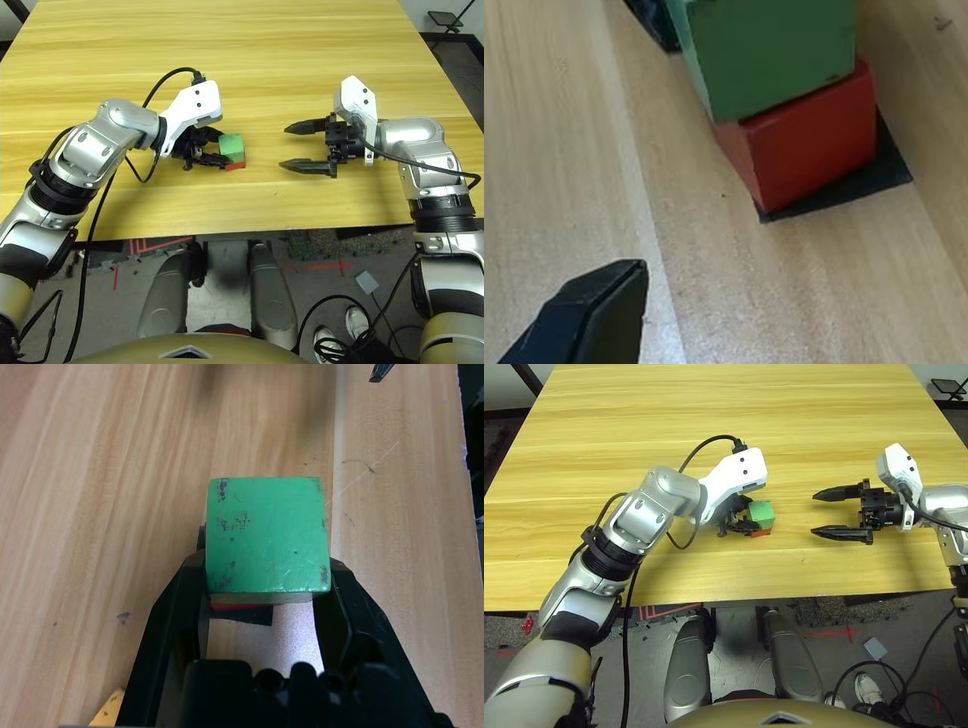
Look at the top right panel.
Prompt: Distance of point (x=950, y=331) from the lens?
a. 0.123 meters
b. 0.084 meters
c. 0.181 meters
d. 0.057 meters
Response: c. 0.181 meters

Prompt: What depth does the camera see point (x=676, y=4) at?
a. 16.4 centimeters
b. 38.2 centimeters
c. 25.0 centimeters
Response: a. 16.4 centimeters

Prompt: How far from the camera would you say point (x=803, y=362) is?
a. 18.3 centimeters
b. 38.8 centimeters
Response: a. 18.3 centimeters

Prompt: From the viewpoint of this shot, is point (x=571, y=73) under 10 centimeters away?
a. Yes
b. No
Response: b. No

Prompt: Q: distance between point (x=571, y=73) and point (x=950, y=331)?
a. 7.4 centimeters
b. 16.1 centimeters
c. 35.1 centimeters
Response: b. 16.1 centimeters

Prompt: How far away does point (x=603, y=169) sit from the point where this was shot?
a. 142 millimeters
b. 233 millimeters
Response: b. 233 millimeters

